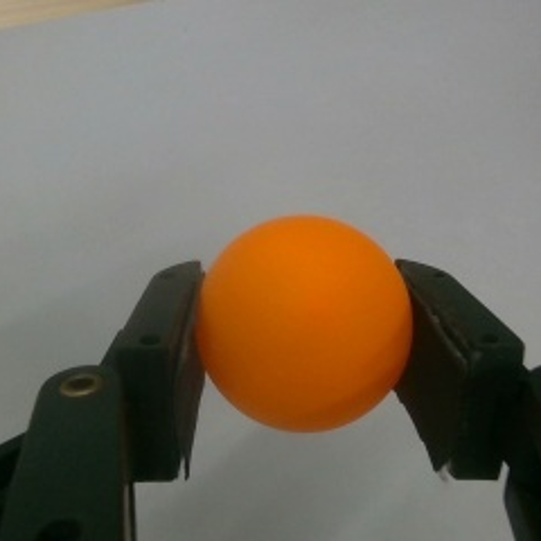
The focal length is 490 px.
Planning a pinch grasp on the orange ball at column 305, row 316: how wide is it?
3.5 cm.

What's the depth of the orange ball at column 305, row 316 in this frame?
6.7 cm.

